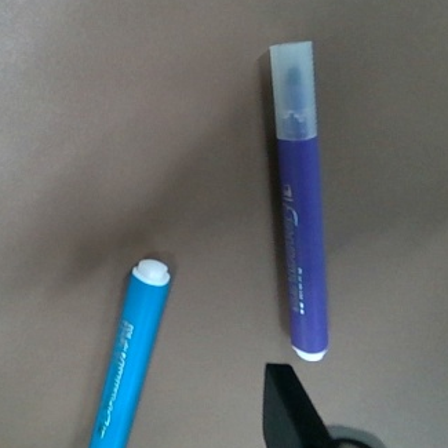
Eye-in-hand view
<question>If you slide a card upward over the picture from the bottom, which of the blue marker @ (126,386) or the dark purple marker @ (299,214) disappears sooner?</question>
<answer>the blue marker</answer>
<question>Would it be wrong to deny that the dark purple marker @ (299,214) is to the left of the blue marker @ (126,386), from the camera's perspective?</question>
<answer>no</answer>
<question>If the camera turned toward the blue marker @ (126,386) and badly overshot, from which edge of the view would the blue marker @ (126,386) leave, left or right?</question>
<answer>right</answer>
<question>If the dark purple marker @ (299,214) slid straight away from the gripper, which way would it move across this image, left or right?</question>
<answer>right</answer>
